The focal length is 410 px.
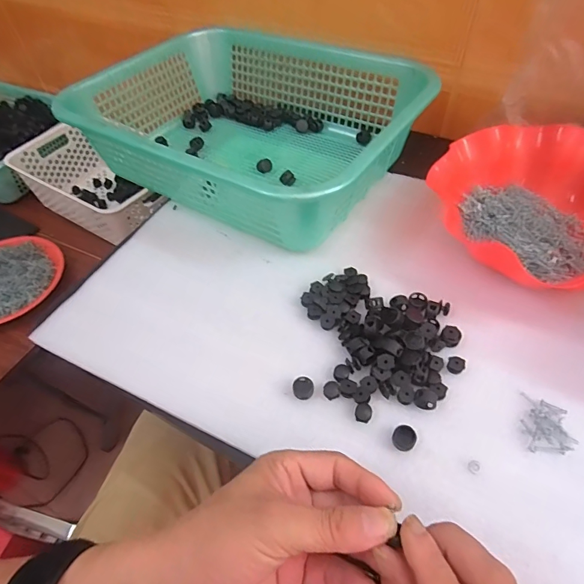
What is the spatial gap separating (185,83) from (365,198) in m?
0.34

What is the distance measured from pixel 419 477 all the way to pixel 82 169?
2.931 ft

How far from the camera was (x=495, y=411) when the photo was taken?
0.32 meters

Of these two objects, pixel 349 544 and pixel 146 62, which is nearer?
pixel 349 544

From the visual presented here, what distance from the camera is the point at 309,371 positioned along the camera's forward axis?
1.160 feet

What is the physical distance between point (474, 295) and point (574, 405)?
118mm

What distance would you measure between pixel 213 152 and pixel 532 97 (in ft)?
1.26

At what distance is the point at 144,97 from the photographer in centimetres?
57.5

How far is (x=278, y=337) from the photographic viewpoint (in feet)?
1.23

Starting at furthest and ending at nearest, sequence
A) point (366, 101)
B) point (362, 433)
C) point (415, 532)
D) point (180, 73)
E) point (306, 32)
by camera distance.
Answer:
point (306, 32) → point (180, 73) → point (366, 101) → point (362, 433) → point (415, 532)

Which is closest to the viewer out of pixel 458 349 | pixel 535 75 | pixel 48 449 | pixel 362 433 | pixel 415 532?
pixel 415 532

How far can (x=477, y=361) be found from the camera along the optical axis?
350 millimetres

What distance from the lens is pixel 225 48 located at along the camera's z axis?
61.3 centimetres

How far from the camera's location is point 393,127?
39.6 cm

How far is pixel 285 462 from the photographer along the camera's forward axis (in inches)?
9.99

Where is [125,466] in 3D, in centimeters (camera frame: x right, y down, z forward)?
(-18.7, 19.6, 46.6)

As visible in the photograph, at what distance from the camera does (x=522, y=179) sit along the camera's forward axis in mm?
466

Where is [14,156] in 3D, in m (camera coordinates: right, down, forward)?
(-0.527, -0.257, 0.786)

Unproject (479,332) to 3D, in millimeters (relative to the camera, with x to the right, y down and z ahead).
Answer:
(165, 36, 366)

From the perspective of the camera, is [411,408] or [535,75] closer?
[411,408]

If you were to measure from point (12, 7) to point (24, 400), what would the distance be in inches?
37.83

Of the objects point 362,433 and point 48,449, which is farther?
point 48,449

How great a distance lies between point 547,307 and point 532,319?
18 mm
